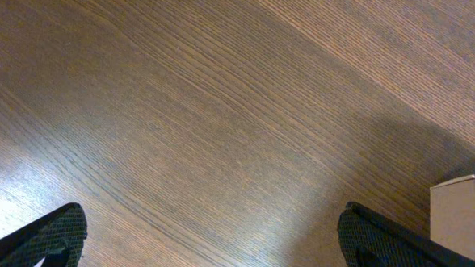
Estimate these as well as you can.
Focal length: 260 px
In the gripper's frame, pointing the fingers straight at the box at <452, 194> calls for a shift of 22.0 cm right and 9.5 cm down.
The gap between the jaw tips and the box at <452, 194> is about 26.7 cm.
